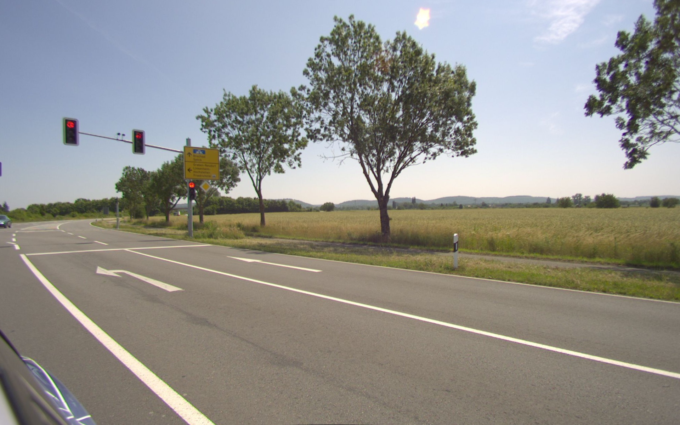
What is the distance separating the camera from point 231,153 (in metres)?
32.4

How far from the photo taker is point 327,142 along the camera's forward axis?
24133mm

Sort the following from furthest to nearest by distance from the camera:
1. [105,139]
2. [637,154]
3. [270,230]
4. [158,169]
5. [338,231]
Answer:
[158,169]
[270,230]
[338,231]
[105,139]
[637,154]

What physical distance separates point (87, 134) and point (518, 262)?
21204mm

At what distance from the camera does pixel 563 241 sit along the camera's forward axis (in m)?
15.4

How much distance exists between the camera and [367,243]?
21395mm

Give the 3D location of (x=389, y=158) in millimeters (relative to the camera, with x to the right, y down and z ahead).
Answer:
(3294, -3105, 21468)

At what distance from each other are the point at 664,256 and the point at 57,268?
64.6 feet

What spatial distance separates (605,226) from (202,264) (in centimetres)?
1992

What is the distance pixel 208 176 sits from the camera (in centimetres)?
2284

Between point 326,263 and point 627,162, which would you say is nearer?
point 326,263

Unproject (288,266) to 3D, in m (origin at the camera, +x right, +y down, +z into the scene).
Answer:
(-1.34, 1.56, 10.22)

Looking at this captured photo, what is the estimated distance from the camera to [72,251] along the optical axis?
47.9 feet

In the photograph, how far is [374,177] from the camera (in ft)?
72.7

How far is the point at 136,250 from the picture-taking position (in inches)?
592

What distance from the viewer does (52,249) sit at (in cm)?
1506

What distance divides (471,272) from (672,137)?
1148 cm

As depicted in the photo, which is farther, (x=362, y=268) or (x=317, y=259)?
(x=317, y=259)

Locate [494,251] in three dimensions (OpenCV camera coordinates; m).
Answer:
(7.40, 1.82, 16.41)

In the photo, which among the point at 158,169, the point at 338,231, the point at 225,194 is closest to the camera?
the point at 338,231

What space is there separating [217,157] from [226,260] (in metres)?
13.4

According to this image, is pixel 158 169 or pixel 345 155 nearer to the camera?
pixel 345 155

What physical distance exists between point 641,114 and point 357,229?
15.9 metres
